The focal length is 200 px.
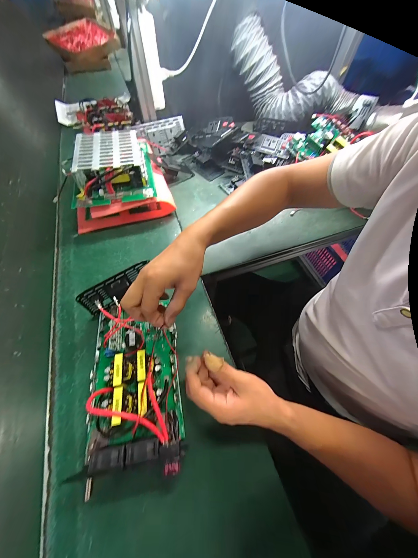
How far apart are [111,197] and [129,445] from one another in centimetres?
45.7

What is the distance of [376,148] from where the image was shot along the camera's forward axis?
9.66 inches

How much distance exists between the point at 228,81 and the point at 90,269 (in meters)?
0.694

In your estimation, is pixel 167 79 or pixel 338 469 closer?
pixel 338 469

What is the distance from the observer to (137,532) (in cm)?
22.9

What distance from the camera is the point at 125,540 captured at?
0.226 m

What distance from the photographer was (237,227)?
0.332 meters

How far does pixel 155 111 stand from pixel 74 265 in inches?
20.51

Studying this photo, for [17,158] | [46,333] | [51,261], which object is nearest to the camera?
[46,333]

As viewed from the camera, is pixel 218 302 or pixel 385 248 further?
pixel 218 302

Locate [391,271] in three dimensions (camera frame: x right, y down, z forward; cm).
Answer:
(22.9, -0.9, 24.5)

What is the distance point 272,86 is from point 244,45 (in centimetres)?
13.8

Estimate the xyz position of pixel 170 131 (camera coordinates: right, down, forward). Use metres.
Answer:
(-0.126, -0.478, 0.632)

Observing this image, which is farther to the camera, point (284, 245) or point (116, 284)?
point (284, 245)

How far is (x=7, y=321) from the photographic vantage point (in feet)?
1.187

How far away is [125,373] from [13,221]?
1.609 feet

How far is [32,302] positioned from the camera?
381mm

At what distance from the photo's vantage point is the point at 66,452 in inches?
10.36

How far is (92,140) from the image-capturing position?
1.507ft

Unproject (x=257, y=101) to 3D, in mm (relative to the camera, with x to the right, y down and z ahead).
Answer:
(157, -577, 637)

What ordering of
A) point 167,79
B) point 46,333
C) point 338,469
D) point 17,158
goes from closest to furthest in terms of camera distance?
point 338,469, point 46,333, point 167,79, point 17,158

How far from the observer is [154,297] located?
0.776 feet

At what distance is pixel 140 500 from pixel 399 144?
0.527 meters
